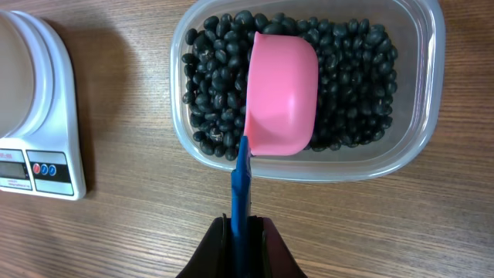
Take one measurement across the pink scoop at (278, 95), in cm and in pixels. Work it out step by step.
Actual span ≈ 3.6 cm
Edges: (247, 93), (317, 98)
Span in the image = √((317 − 247)² + (98 − 93)²) = 70 px
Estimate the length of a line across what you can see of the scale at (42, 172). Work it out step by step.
Actual span ≈ 20.8 cm
Edges: (42, 21), (42, 195)
Span in the image = 195 − 21 = 174 px
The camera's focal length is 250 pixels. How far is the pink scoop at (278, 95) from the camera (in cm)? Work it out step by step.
Depth = focal length × actual span / span in the image = 250 × 3.6 / 70 = 12.9 cm
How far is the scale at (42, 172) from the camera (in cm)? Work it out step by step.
Depth = focal length × actual span / span in the image = 250 × 20.8 / 174 = 29.9 cm
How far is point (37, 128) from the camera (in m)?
0.282
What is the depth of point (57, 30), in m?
0.295
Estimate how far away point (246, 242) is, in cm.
7.6
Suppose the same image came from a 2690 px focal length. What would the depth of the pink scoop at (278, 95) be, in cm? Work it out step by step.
Depth = focal length × actual span / span in the image = 2690 × 3.6 / 70 = 138.3 cm
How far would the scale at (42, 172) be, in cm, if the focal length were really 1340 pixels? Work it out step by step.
Depth = focal length × actual span / span in the image = 1340 × 20.8 / 174 = 160.2 cm
